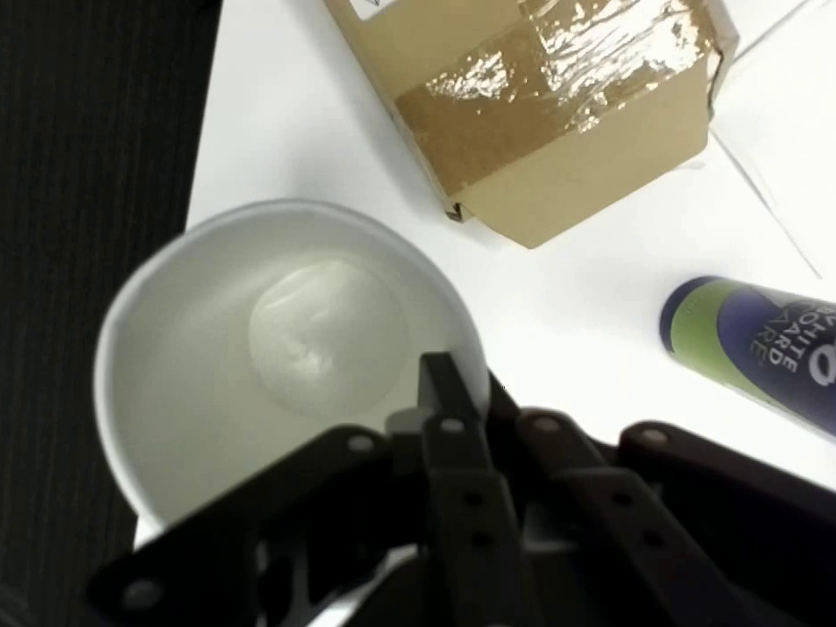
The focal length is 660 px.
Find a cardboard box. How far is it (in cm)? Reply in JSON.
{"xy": [545, 92], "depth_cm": 28.3}
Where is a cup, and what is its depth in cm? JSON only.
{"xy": [278, 316], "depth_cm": 21.5}
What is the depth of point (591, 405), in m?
0.37
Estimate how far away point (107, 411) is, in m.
0.16
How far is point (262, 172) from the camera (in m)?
0.35
